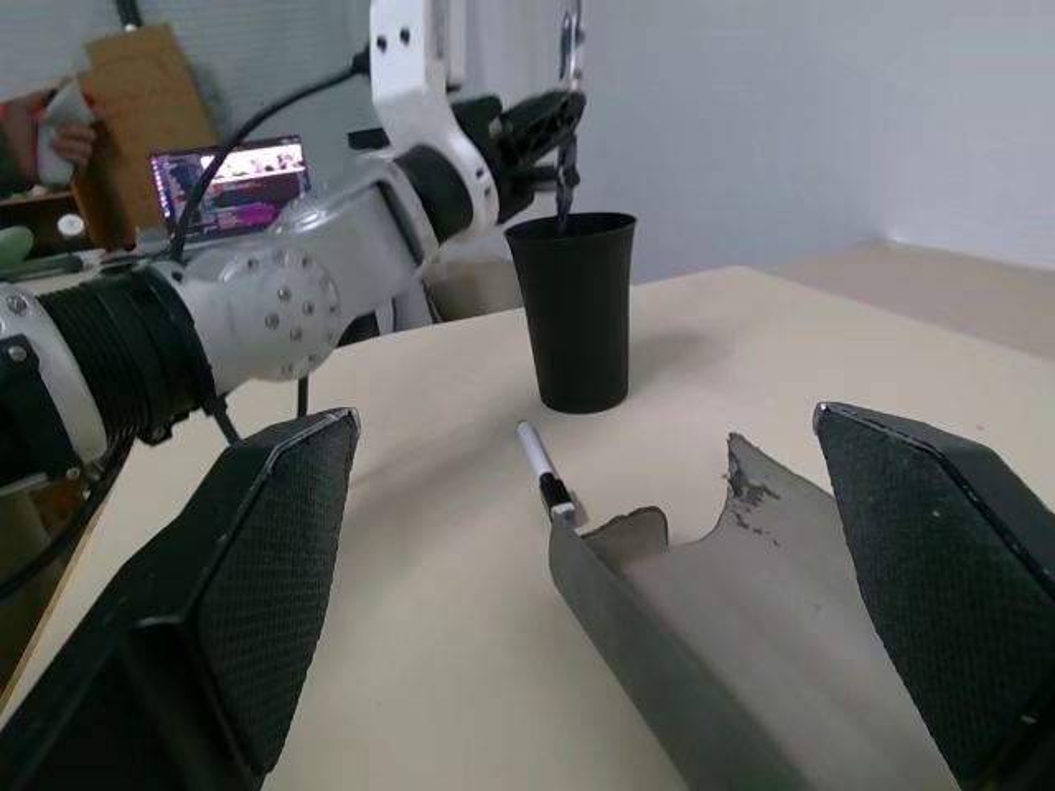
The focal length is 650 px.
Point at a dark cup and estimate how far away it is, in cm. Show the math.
Location: (581, 346)
Edge pixels: (526, 313), (628, 313)
Apparent span = 628 - 526 = 102 px
Real span ≈ 6.7 cm
Distance = focal length × real span / apparent span = 650 × 6.7 / 102 = 42.7 cm
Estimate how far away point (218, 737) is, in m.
0.062
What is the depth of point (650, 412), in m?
0.417
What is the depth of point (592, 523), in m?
0.313
